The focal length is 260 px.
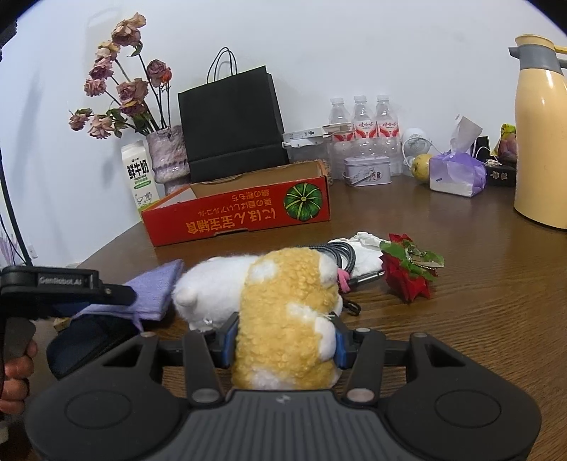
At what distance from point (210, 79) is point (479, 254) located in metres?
0.770

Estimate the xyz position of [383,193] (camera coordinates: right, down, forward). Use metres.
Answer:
(0.202, -0.127, 0.502)

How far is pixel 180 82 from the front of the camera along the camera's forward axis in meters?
0.625

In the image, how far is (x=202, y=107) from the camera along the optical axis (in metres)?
0.565

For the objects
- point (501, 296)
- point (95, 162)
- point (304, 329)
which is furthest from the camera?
point (95, 162)

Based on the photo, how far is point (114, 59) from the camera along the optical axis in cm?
44.0

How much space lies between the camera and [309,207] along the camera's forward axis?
0.394m

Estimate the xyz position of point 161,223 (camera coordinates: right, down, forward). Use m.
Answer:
(-0.216, -0.055, 0.422)

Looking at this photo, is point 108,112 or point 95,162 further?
point 95,162

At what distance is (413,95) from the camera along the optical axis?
570mm

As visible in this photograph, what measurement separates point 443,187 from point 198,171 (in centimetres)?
58.1

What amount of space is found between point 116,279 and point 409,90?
2.668 ft

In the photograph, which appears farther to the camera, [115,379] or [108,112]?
[108,112]

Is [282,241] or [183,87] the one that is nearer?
[282,241]

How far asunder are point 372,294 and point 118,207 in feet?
3.173

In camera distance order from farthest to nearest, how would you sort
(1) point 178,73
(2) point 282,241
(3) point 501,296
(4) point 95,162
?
1. (4) point 95,162
2. (1) point 178,73
3. (2) point 282,241
4. (3) point 501,296

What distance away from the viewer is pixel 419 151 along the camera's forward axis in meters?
0.581

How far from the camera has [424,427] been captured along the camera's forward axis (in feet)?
0.135

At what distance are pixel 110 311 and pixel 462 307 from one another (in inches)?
12.46

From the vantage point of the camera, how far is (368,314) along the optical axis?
0.201m

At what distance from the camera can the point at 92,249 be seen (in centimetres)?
95.3

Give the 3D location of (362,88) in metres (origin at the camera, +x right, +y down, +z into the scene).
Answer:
(0.210, -0.452, 0.587)

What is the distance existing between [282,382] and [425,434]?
0.066 m
